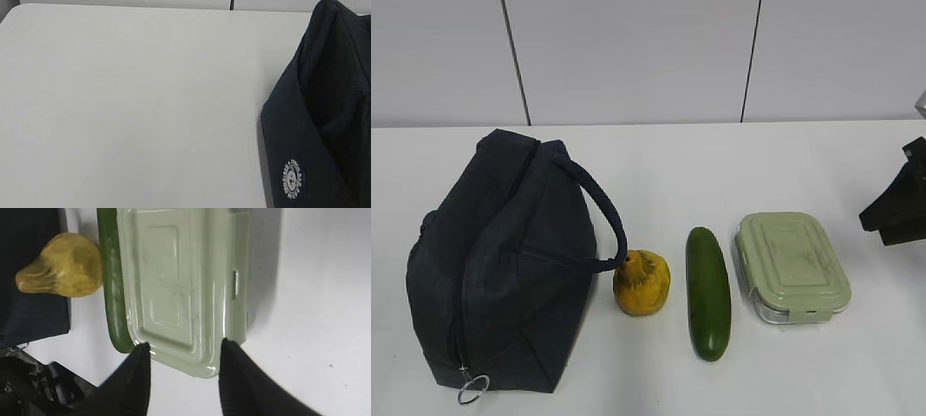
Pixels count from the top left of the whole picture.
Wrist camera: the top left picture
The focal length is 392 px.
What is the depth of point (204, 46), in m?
0.57
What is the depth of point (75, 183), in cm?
40.3
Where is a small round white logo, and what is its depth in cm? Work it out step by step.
Pixel: (292, 178)
Endpoints: (292, 159), (292, 198)
Apparent size = 198 - 159 = 39 px
Physical size ~ 3.5 cm
Distance from the camera = focal length * physical size / apparent size = 392 * 3.5 / 39 = 35.2 cm
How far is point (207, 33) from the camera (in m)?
0.59
